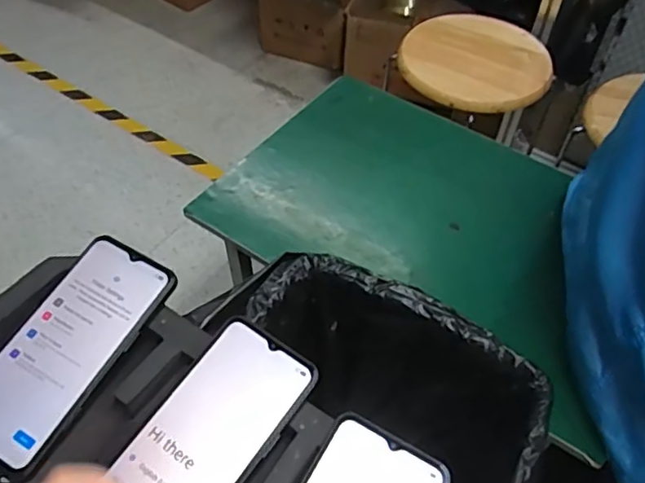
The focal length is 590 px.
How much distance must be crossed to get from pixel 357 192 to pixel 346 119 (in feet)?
0.51

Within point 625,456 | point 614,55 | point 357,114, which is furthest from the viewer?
point 614,55

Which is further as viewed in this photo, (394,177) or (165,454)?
(394,177)

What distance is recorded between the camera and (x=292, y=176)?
2.854 feet

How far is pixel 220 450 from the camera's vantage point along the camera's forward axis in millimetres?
361

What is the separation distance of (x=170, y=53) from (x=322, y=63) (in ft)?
1.60

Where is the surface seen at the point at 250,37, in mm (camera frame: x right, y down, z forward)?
(-230, -655, 1901)

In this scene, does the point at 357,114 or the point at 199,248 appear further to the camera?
the point at 199,248

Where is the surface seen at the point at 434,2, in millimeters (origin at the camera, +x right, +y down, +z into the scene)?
(307, -658, 1626)

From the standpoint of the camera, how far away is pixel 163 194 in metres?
1.52

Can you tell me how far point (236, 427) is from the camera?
0.37 meters

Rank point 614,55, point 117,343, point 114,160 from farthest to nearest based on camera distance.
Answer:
point 114,160, point 614,55, point 117,343

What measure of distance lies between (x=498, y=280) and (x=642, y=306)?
0.26 metres

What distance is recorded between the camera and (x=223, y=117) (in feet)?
5.50

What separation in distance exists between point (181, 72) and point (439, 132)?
3.780ft

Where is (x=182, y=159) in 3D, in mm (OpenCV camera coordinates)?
(-377, -222, 1592)

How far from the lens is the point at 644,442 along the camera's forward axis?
0.55m

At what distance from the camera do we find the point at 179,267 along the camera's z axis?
4.640 feet

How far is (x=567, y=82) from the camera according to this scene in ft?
4.42

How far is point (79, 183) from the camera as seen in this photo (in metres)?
1.55

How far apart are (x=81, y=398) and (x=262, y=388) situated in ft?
0.39

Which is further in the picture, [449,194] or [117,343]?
[449,194]

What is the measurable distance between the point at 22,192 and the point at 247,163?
91.4cm
